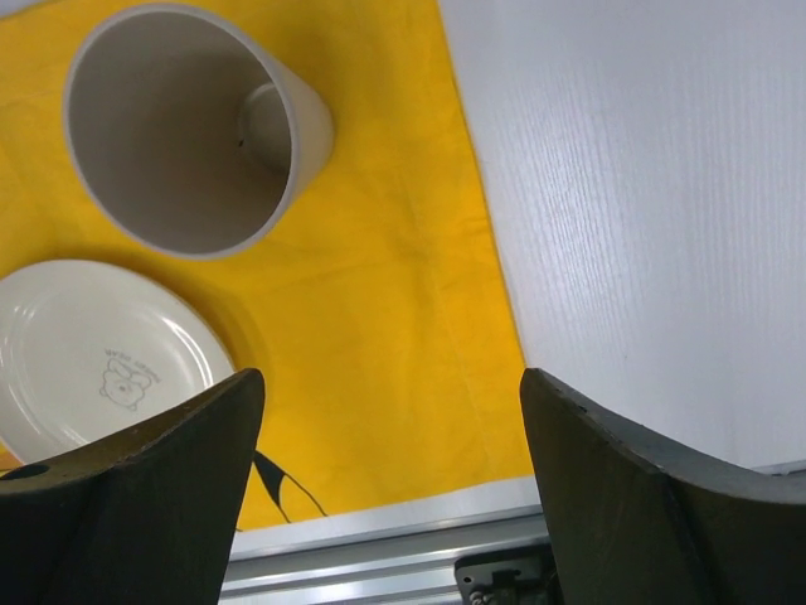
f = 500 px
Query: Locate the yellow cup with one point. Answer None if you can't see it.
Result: None
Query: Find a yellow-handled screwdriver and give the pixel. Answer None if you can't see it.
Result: None
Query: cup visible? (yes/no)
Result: Yes
